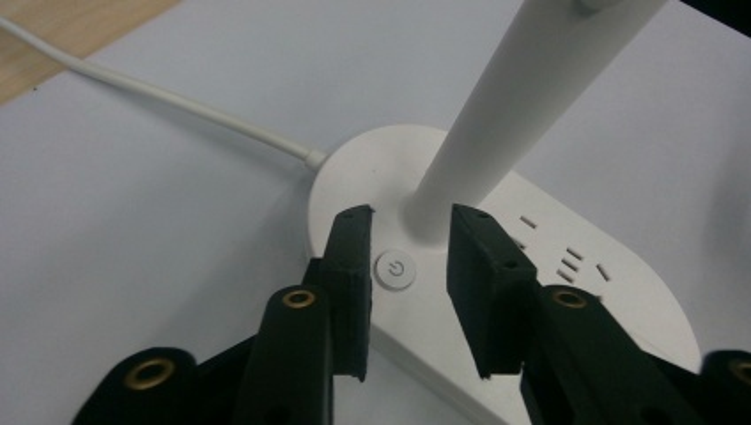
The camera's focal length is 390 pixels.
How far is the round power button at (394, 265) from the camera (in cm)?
15.2
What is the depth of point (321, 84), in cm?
22.2
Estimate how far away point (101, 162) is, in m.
0.178
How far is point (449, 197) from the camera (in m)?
0.112
